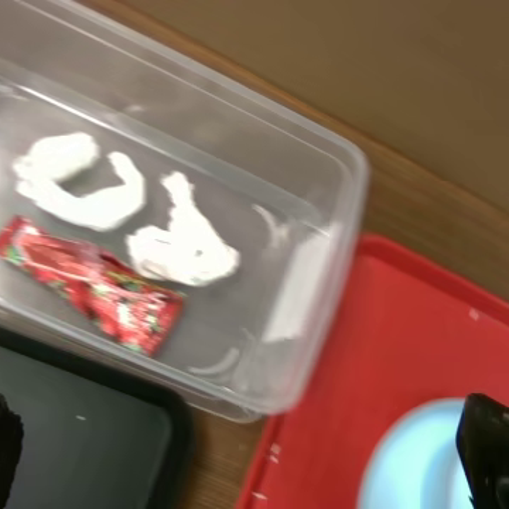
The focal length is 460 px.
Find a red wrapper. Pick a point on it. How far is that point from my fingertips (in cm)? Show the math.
Where the fingertips would meet: pixel (234, 418), depth ≈ 9.5 cm
Red wrapper: pixel (133, 308), depth ≈ 32.3 cm
Forward = object depth - fingertip depth = 32.3 - 9.5 = 22.8 cm
Right of the fingertips ≈ -7.3 cm
Down from the fingertips ≈ 0.3 cm
Distance = √(forward² + right² + down²) = √(22.8² + (-7.3)² + 0.3²) = 23.9 cm
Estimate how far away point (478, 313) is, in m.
0.413
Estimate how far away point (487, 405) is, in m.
0.086
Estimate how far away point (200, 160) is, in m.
0.383
